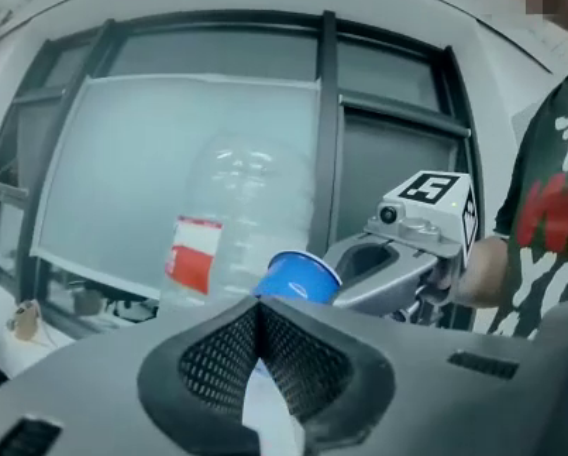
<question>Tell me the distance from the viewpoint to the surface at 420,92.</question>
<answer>116.9 centimetres</answer>
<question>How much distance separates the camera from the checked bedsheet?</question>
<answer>Not in this picture</answer>
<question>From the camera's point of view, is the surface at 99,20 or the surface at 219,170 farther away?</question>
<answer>The surface at 99,20</answer>
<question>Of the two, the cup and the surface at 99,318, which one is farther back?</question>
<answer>The surface at 99,318</answer>
